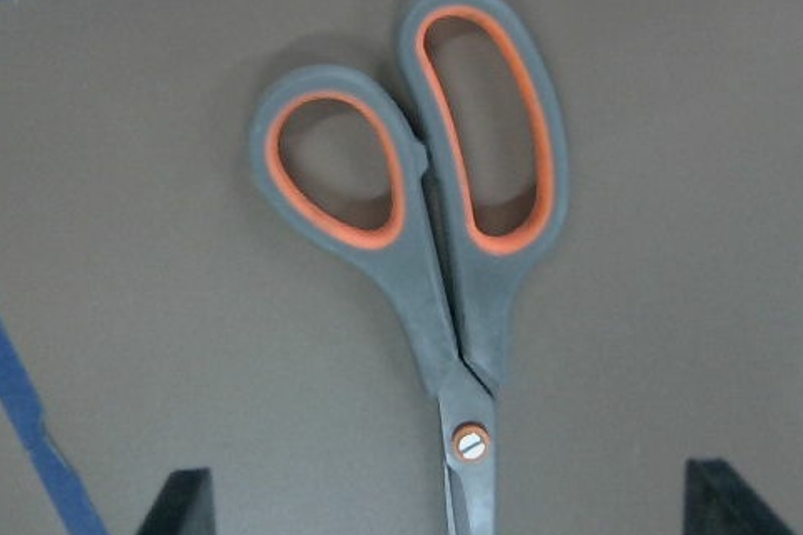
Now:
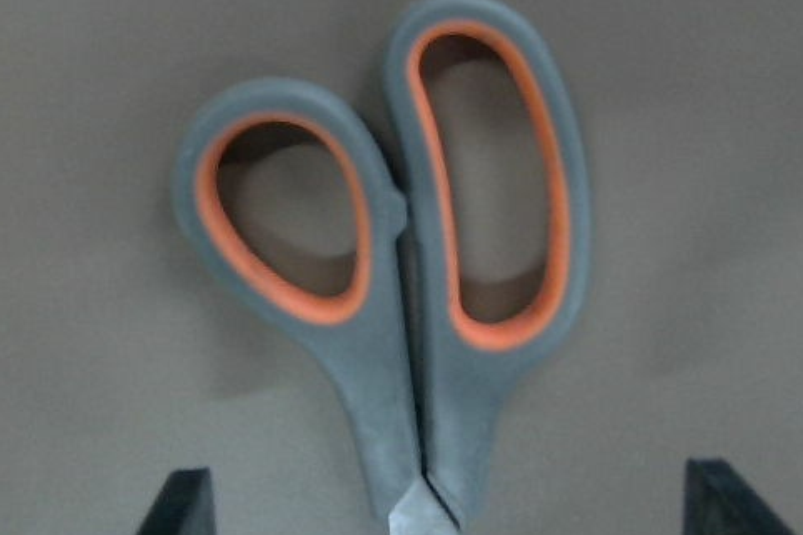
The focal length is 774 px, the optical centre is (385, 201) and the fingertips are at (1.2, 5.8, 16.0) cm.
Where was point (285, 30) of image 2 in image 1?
[319, 28]
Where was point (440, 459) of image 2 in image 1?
[472, 343]
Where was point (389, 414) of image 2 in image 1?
[429, 312]
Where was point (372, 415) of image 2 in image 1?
[417, 314]
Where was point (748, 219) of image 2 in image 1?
[687, 134]
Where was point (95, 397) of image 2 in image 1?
[199, 329]
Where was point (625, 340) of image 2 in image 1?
[603, 236]
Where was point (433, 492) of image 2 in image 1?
[469, 370]
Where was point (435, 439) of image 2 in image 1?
[466, 328]
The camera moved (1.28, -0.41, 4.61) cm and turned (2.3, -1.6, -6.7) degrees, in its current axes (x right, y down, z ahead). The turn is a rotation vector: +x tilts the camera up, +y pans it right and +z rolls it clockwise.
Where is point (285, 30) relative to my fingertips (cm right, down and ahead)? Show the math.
Same point in image 1: (319, 28)
Lens distortion: small
Corrected for the turn = (319, 28) rotated by (-2.3, 1.6, 6.7) degrees = (360, 55)
Disparity in x = 360 - 285 = 75 px
Pixels from centre = 360 - 385 = -25 px
Depth = (focal length * move right - pixels from centre * move ahead) / disparity = (774 * 1.28 - (-25) * 4.61) / 75 = (990.72 - (-115.25)) / 75 = 1105.97 / 75 = 14.7 cm
Right of the camera = (x - centre x) * depth / focal length = (285 - 385) * 14.7 / 774 = -1.9 cm
Down from the camera = (y - centre y) * depth / focal length = (30 - 201) * 14.7 / 774 = -3.2 cm
Offset = (right, down, depth) - fingertips = (-1.9, -3.2, 14.7) - (1.2, 5.8, 16.0) = (-3.1, -9.0, -1.3) cm
Between the fingers? no
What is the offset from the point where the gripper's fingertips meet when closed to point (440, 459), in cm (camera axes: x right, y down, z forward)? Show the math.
Same point in image 1: (472, 343)
Lens distortion: small
Corrected for the turn = (472, 343) rotated by (-2.3, 1.6, 6.7) degrees = (476, 386)
Disparity in y = 386 - 459 = -73 px
Pixels from centre = 386 - 201 = 185 px
Depth = (focal length * move down - pixels from centre * move ahead) / disparity = (774 * (-0.41) - 185 * 4.61) / (-73) = (-317.34 - 852.85) / (-73) = -1170.19 / (-73) = 16.0 cm
Right of the camera = (x - centre x) * depth / focal length = (440 - 385) * 16.0 / 774 = 1.1 cm
Down from the camera = (y - centre y) * depth / focal length = (459 - 201) * 16.0 / 774 = 5.3 cm
Offset = (right, down, depth) - fingertips = (1.1, 5.3, 16.0) - (1.2, 5.8, 16.0) = (-0.1, -0.5, 0.0) cm
Between the fingers? yes
